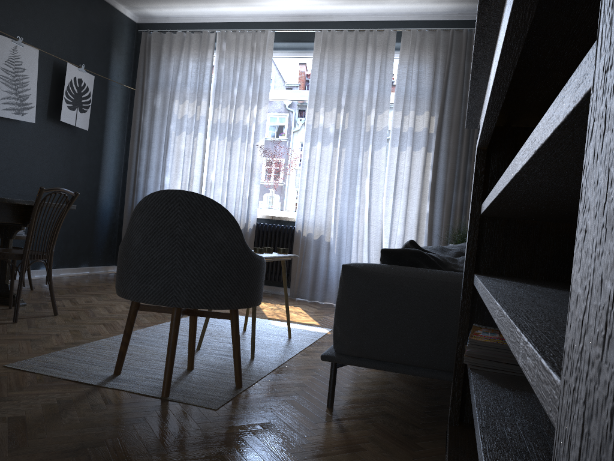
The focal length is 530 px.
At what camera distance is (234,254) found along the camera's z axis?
213cm

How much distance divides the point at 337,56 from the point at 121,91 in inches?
100

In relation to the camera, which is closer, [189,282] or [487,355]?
[487,355]

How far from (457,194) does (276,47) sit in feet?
8.60

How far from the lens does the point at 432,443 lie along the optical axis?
1.88 metres

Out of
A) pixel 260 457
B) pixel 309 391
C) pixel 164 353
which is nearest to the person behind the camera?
pixel 260 457

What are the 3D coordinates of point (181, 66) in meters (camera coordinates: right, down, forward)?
(-1.40, -1.93, 5.94)

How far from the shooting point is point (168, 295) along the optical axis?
207 cm

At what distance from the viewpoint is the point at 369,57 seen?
534cm

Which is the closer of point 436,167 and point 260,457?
point 260,457

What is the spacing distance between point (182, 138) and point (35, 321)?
3168 millimetres

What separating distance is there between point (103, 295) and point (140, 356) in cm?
204

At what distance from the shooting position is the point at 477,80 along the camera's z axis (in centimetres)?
138

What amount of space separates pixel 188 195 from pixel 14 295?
231 centimetres

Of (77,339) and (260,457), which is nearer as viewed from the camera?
(260,457)

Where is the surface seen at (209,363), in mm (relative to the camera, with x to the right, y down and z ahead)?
(-482, 615, 2628)

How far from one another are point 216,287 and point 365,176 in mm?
3399

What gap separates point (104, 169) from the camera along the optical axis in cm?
596

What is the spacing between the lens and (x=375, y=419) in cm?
206

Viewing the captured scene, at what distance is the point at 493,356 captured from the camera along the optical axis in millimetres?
1440

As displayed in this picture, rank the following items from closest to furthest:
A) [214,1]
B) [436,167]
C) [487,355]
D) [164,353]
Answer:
[487,355], [164,353], [436,167], [214,1]

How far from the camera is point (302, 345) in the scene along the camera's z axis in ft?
10.7

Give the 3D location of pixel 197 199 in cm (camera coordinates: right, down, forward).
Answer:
(-42, -15, 202)
